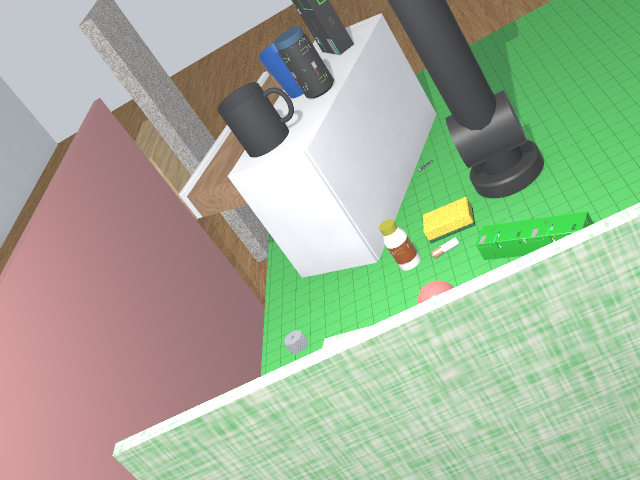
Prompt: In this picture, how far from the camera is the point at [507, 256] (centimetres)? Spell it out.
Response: One hundred thirty-two centimetres.

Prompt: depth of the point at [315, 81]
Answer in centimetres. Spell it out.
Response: One hundred fifty-two centimetres.

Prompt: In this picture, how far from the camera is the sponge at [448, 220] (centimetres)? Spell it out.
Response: One hundred forty-four centimetres.

